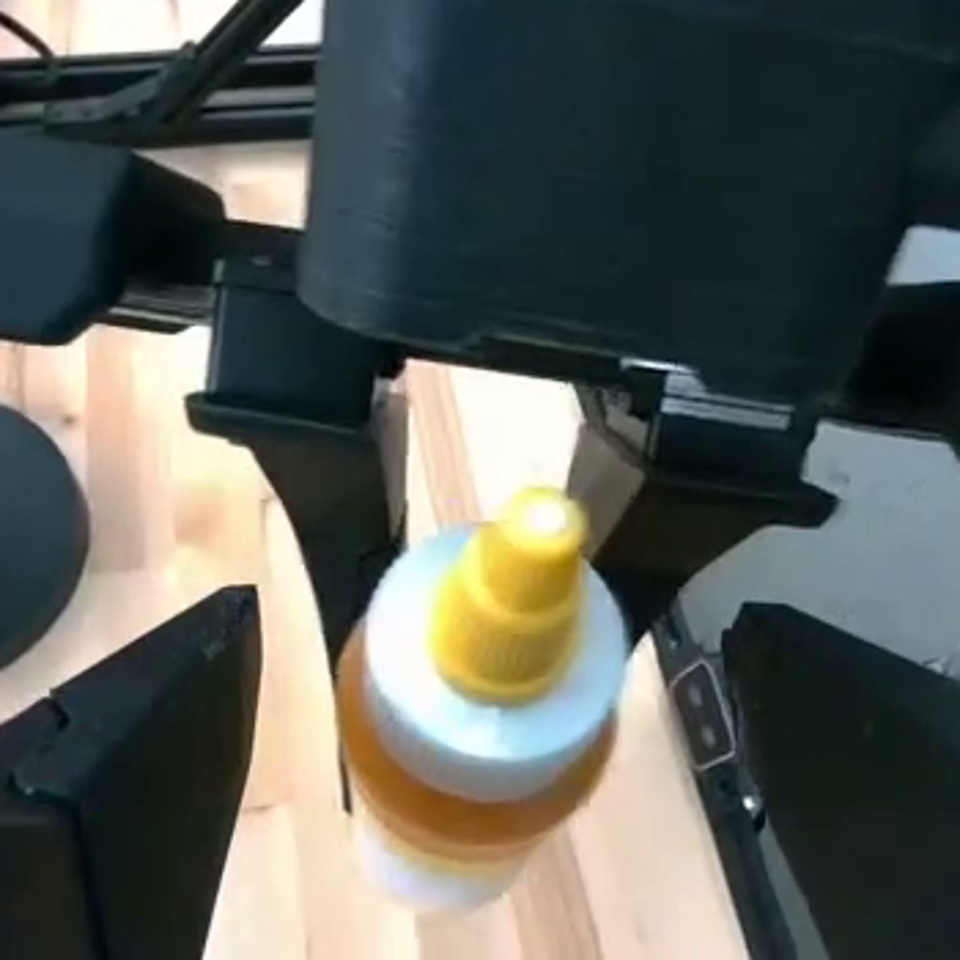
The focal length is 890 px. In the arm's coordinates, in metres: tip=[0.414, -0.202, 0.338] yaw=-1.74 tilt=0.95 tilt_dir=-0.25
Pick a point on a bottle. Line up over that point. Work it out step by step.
Bottle: at (484, 659)
Going straight down, the gripper lands at: (503, 629)
Error right in the image ≈ -0.007 m
Error up in the image ≈ -0.013 m
Image right, in the arm's axes = (cos(yaw), sin(yaw)) = (cos(-1.74), sin(-1.74)) = (-0.168, -0.986)
Image up, in the arm's axes = (-sin(yaw), cos(yaw)) = (0.986, -0.168)
Move = error right × image right + error up × image up = -0.007 × (-0.168, -0.986) + (-0.013) × (0.986, -0.168) = (-0.012, 0.009) m
New position = tip + move = (0.414, -0.202) + (-0.012, 0.009) = (0.402, -0.193) m
Length of the move = √((-0.012)² + 0.009²) = 0.015 m
Lined up before the move (within 0.02 m)? 0.015 < 0.02, so yes
